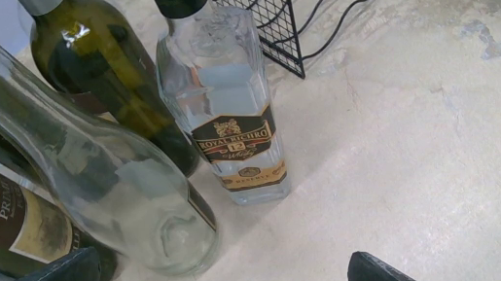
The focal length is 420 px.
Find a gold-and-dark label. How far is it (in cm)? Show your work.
Pixel: (233, 137)
Edge pixels: (197, 145), (275, 129)
Apparent span = √((275 − 197)² + (145 − 129)²) = 80 px
Actual span ≈ 5.8 cm
Distance = focal length × actual span / apparent span = 420 × 5.8 / 80 = 30.4 cm
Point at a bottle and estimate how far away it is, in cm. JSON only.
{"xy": [122, 191], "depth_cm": 27.2}
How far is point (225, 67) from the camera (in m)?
0.25
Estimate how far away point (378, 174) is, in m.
0.41
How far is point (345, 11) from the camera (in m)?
0.47
